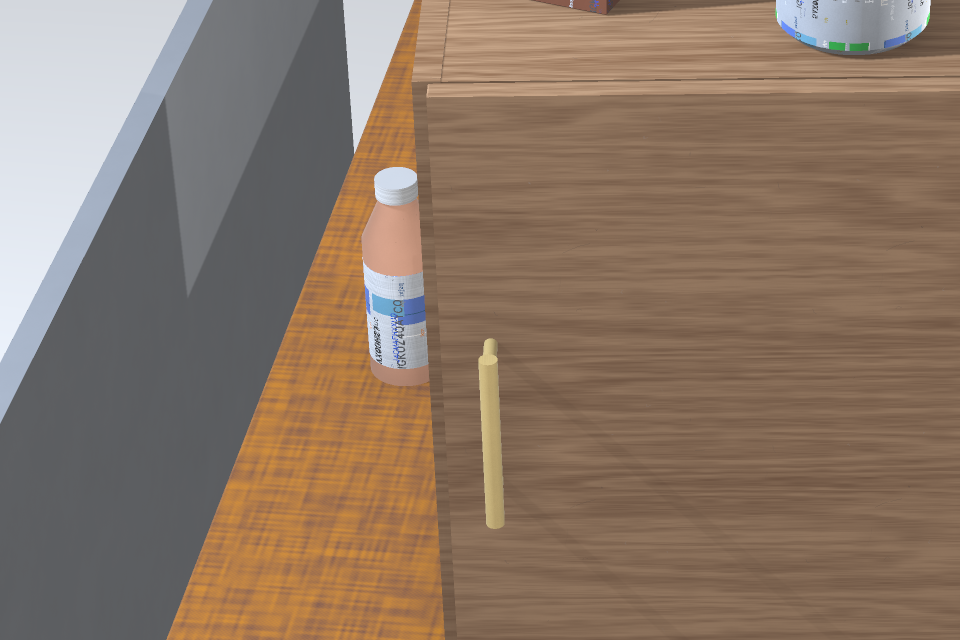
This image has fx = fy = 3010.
Q1. Between pixel [333, 195] and pixel [422, 430], which is nearer the lens?
A1. Pixel [422, 430].

Q2. How far away from the viewer does pixel [771, 135] sit? No need to be exact. Don't use digits.
A2. One hundred sixty-four centimetres.

Q3. need distance pixel [174, 346] to the bottle @ [395, 281]
No need to be exact. Don't use digits.
A3. Twenty-eight centimetres.

Q4. Please determine how far apart pixel [702, 390] and pixel [235, 30] are. No need to be exact. Don't use digits.
A4. Eighty-two centimetres.

Q5. Which is farther away in this picture, the bottle @ [395, 281] or pixel [235, 30]?
A5. Pixel [235, 30].

